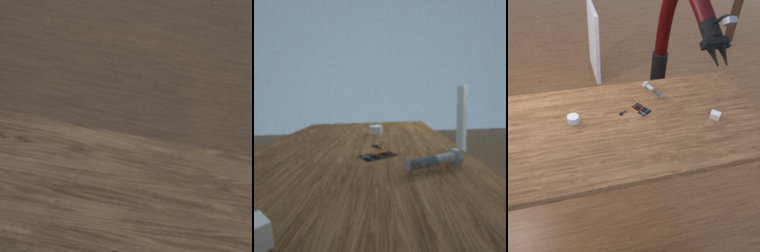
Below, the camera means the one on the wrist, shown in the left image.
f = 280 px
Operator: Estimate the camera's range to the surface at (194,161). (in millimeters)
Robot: Estimated at 496 millimeters.
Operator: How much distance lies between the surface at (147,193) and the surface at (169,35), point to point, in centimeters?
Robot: 169.1 centimeters or so.
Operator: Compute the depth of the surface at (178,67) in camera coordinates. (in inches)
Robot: The surface at (178,67) sits about 69.8 inches away.
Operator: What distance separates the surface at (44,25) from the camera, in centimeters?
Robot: 175.1 centimeters, roughly.
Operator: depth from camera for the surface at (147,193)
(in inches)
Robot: Around 17.5 inches.
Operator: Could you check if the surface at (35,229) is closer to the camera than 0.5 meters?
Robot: Yes.
